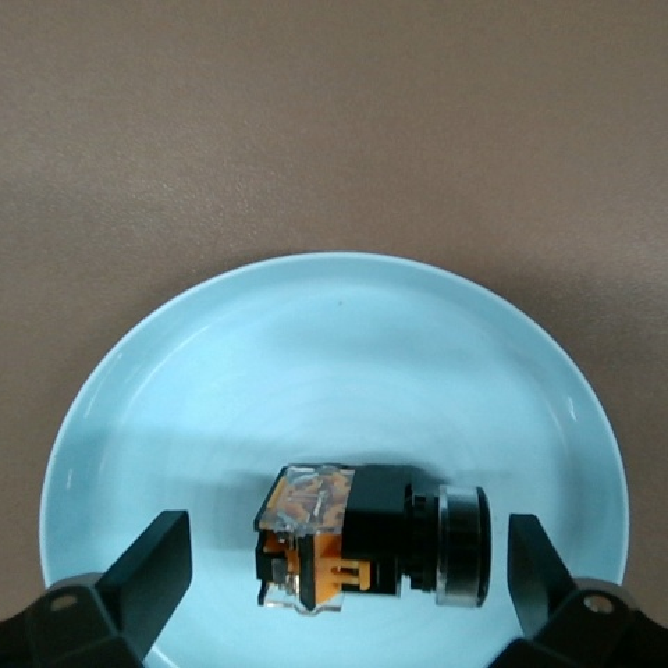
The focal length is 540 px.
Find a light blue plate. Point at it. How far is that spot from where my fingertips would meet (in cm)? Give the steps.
Where the fingertips would meet: at (349, 543), depth ≈ 16.4 cm
Light blue plate: at (352, 358), depth ≈ 17.2 cm
Forward = object depth − fingertip depth = 17.2 − 16.4 = 0.8 cm
Right of the fingertips ≈ 0.1 cm
Down from the fingertips ≈ -5.6 cm
Distance = √(forward² + right² + down²) = √(0.8² + 0.1² + (-5.6)²) = 5.7 cm
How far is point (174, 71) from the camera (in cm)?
16.3
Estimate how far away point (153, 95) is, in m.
0.164
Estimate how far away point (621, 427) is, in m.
0.190
